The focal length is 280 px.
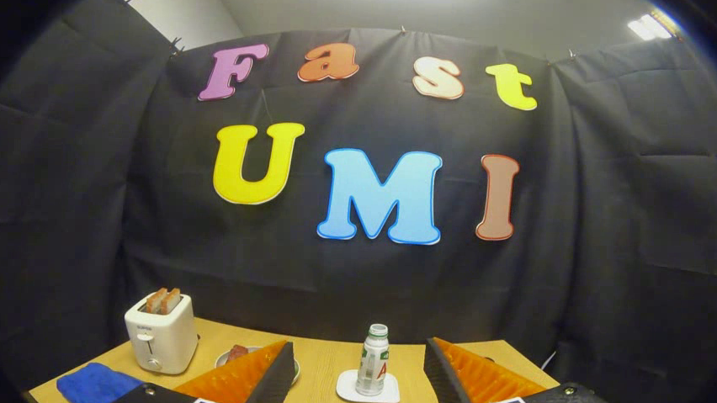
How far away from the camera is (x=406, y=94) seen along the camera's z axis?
79.8cm

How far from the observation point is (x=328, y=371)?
0.549 meters

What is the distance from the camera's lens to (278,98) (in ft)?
2.660

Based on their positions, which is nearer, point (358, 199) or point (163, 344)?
point (163, 344)

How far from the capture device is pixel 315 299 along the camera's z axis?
0.756 metres

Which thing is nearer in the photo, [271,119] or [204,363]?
[204,363]

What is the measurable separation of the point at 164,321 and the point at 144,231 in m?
0.572

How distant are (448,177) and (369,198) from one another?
0.796 ft

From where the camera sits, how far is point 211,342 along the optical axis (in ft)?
1.974

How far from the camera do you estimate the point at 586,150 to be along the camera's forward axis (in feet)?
2.286

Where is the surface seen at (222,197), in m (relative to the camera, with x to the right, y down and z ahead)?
(-0.422, -0.026, 0.789)

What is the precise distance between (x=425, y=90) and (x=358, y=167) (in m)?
0.371

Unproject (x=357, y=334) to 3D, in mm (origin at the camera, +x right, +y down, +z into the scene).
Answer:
(-5, 459, 744)

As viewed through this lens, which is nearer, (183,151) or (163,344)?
(163,344)

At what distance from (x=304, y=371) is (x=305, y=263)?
1.142 feet

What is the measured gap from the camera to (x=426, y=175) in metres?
0.772

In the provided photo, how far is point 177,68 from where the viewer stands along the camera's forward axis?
0.841 m

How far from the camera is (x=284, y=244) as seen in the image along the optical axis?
77.1cm

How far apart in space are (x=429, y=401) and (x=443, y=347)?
1.630 ft

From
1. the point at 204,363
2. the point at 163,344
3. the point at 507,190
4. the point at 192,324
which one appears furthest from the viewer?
the point at 507,190

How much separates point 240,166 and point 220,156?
88mm

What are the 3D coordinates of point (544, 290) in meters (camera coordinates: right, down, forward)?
(0.607, 0.309, 0.703)

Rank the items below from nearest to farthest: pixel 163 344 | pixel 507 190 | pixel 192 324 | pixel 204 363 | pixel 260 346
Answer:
pixel 163 344, pixel 204 363, pixel 192 324, pixel 260 346, pixel 507 190
